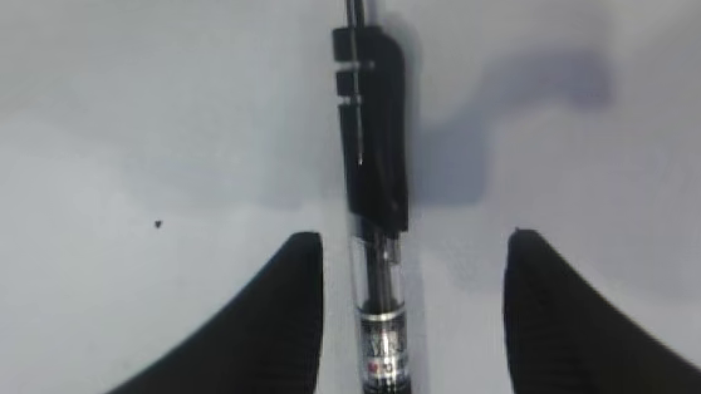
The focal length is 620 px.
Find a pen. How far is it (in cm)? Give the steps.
Location: (369, 58)
Edge pixels: (350, 212), (408, 208)
Span in the image = sqrt((408 - 350)^2 + (212 - 208)^2) = 58 px
Physical span ≈ 1.4 cm
Depth = focal length * physical span / span in the image = 620 * 1.4 / 58 = 15.0 cm
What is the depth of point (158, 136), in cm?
14.8
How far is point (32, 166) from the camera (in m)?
0.149
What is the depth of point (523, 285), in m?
0.102
